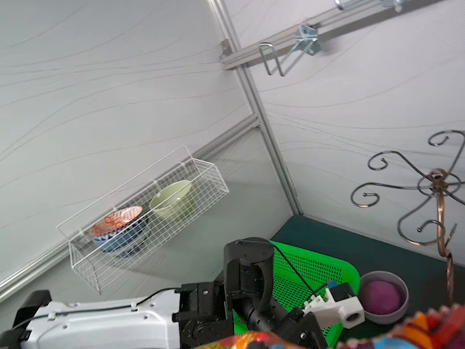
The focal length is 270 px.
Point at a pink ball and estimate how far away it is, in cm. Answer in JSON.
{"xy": [381, 297], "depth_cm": 60.6}
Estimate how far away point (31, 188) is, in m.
0.599
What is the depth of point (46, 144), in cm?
59.9
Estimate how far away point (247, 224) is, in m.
0.967
